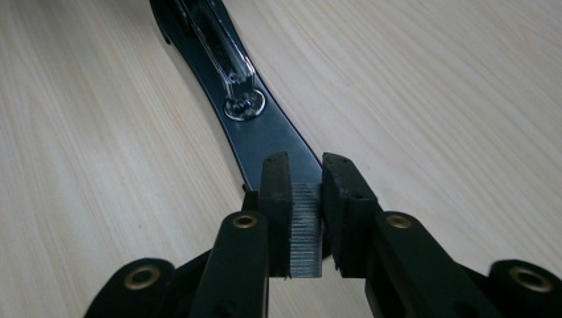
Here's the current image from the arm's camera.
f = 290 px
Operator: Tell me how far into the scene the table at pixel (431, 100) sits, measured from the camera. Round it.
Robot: around 21 centimeters
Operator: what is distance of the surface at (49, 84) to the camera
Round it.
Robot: around 21 centimeters
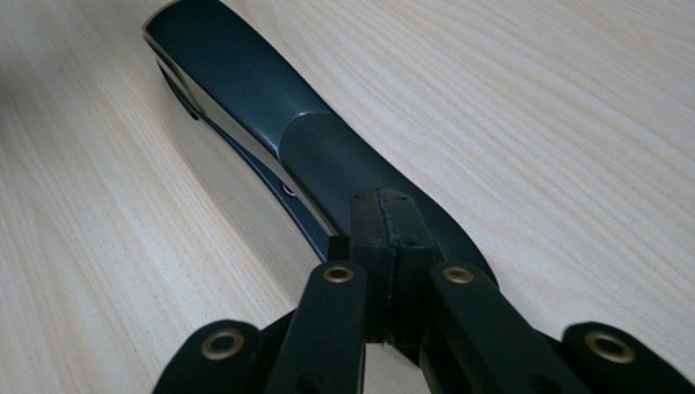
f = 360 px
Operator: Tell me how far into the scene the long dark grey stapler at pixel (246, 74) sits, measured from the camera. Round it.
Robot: around 16 centimeters
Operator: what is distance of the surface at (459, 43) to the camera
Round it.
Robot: around 23 centimeters
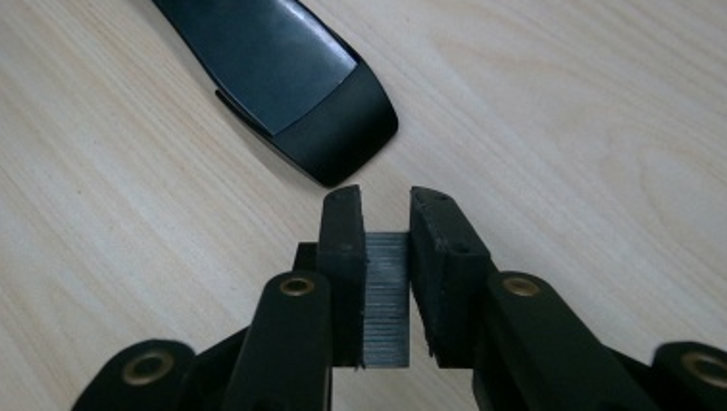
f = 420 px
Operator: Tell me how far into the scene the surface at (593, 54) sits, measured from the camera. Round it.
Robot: around 17 centimeters
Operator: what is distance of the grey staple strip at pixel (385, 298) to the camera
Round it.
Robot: around 9 centimeters
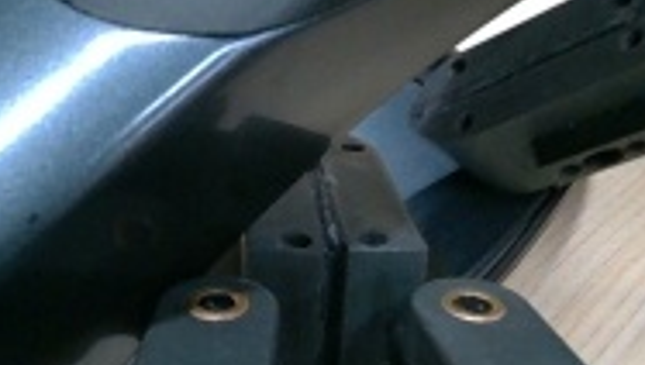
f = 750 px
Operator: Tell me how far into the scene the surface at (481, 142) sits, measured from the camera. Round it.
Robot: around 12 centimeters
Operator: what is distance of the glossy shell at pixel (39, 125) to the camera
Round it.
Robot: around 5 centimeters
